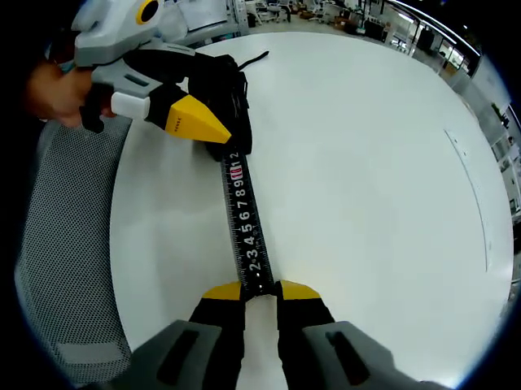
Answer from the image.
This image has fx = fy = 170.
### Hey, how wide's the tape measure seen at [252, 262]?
2.3 centimeters

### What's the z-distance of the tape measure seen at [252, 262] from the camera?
11.7 centimeters

